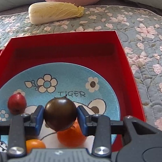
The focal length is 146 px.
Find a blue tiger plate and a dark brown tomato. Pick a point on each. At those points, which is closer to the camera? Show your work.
Blue tiger plate: pixel (100, 80), depth: about 23.5 cm
Dark brown tomato: pixel (60, 114), depth: about 12.0 cm
Comparison: 12.0 < 23.5
Closer: dark brown tomato
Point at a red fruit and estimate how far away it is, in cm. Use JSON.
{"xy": [16, 103], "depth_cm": 22.2}
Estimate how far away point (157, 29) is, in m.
0.367
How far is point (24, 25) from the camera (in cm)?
54.0
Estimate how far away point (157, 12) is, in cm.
50.0
